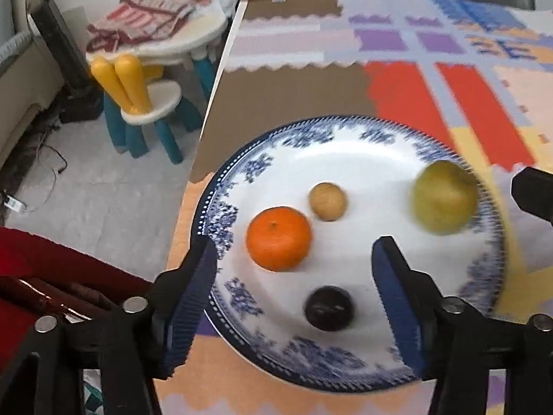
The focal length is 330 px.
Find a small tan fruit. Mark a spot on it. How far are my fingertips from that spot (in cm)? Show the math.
Where the fingertips would meet: at (293, 244), depth ≈ 13.1 cm
Small tan fruit: at (328, 201), depth ≈ 21.3 cm
Ahead = object depth - fingertip depth = 21.3 - 13.1 = 8.2 cm
Right of the fingertips ≈ 2.3 cm
Down from the fingertips ≈ -0.7 cm
Distance = √(ahead² + right² + down²) = √(8.2² + 2.3² + (-0.7)²) = 8.5 cm
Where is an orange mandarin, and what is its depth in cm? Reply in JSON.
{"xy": [279, 238], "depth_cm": 18.1}
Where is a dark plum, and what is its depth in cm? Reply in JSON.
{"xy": [328, 308], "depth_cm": 16.0}
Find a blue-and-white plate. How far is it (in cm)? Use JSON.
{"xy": [245, 165], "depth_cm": 25.2}
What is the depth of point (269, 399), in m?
0.147
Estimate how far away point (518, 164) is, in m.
0.250
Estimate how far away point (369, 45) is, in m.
0.400
